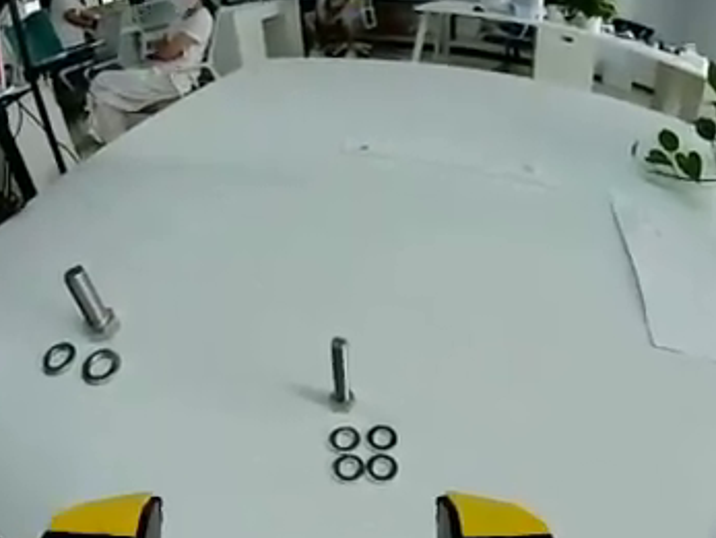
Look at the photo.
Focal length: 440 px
The additional distance from the camera to the spot at (269, 176), beyond the spot at (19, 324), is 8 inches.
Looking at the thin stud at (341, 374) and the spot at (615, 83), what sits nearer the lens is the thin stud at (341, 374).
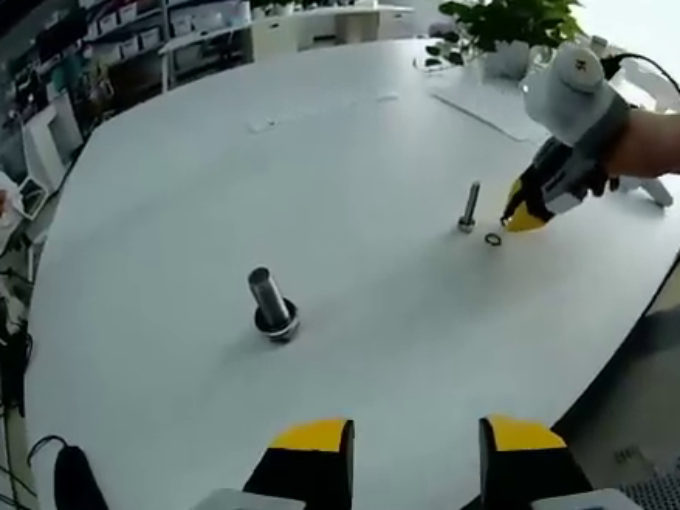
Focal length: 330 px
The additional distance from the camera to the spot at (288, 47), beyond the loose washer at (493, 237), is 87 inches.
Looking at the spot at (522, 140) and the potted plant at (515, 8), what sits nearer the lens is the spot at (522, 140).
